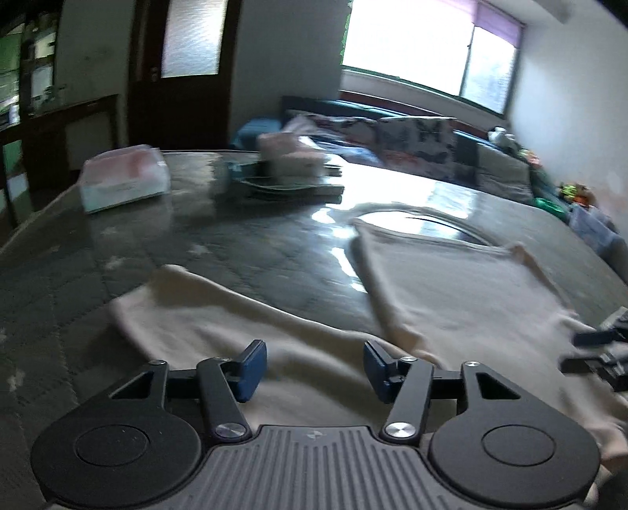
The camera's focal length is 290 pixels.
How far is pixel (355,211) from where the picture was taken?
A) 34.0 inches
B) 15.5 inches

B

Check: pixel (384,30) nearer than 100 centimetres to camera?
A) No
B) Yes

A

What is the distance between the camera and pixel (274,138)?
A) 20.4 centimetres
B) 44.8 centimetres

B

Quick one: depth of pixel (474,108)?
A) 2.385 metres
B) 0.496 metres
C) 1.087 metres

A

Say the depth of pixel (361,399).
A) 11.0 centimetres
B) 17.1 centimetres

B

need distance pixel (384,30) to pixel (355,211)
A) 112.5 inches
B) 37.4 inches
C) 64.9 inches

A

